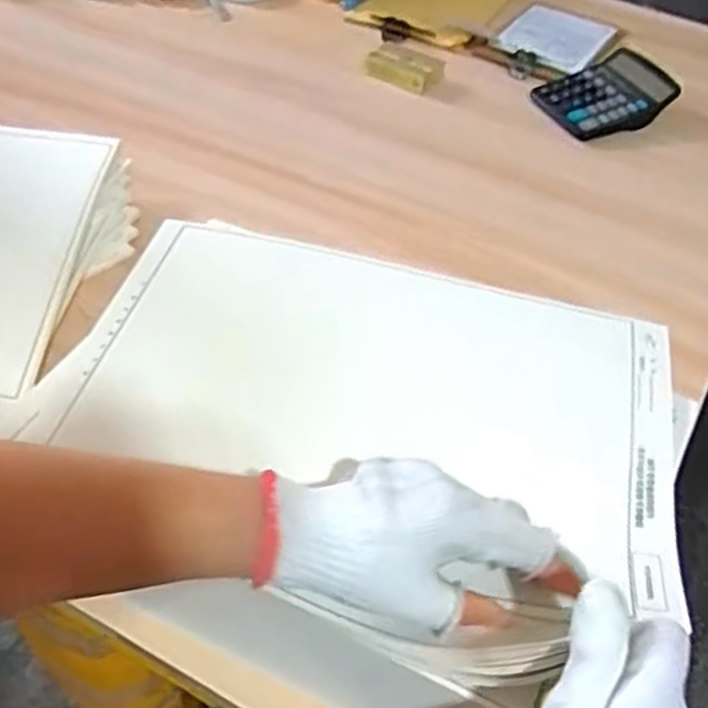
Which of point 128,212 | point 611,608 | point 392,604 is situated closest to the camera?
point 611,608

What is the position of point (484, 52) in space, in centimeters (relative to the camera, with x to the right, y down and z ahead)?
(17.3, -39.8, 115.3)

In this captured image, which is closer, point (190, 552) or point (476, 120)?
point (190, 552)

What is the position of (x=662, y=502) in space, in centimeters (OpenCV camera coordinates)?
(18.1, 8.8, 47.7)

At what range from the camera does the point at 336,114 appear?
101.8 cm

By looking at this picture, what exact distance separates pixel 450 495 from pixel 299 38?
917 mm

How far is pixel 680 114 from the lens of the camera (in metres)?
1.06

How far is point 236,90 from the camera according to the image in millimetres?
1047

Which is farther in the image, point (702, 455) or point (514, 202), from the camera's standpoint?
point (702, 455)

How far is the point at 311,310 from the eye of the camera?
573 mm

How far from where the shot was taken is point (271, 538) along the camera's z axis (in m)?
0.37

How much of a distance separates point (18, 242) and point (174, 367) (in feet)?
0.98

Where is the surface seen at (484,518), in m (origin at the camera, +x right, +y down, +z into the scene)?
(0.062, 0.079, 0.383)

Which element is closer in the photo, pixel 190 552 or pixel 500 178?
pixel 190 552

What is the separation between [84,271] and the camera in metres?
0.77

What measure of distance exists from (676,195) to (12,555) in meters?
0.83

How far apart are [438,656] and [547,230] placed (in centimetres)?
59.2

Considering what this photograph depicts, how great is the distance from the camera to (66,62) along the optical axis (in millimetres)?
1087

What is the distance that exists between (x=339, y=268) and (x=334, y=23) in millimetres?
716

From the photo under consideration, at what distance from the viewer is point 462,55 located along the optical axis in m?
1.15

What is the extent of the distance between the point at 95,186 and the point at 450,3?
0.66 m

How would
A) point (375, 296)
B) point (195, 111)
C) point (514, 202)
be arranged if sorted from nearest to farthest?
1. point (375, 296)
2. point (514, 202)
3. point (195, 111)

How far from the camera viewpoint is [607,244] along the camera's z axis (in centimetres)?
87.6
